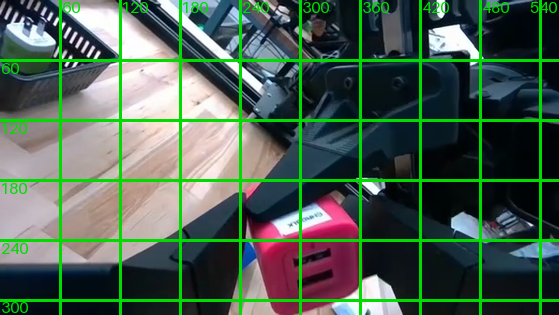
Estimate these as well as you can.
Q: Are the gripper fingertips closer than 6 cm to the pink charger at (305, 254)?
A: Yes
